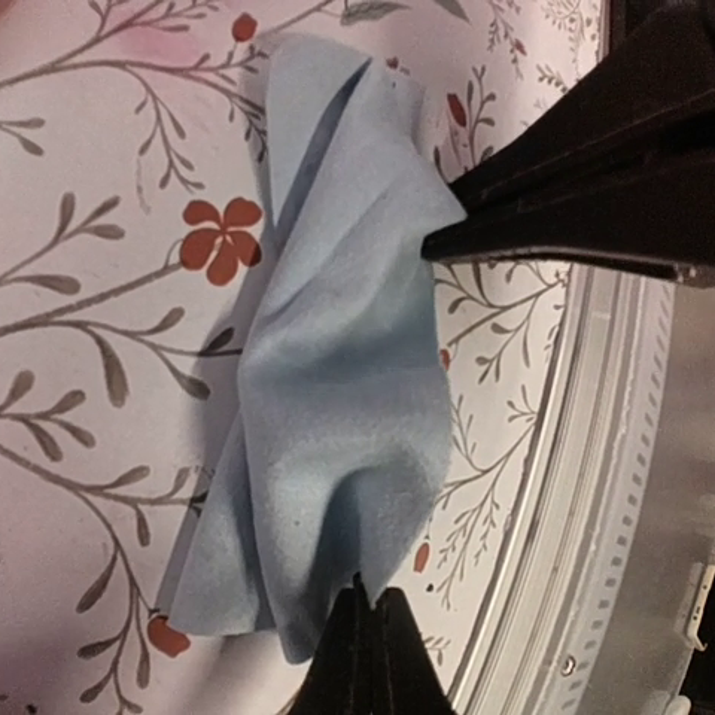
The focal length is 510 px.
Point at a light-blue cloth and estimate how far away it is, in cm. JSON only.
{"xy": [332, 468], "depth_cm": 8.9}
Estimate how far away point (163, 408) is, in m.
0.084
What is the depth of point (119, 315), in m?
0.079
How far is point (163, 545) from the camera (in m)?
0.083
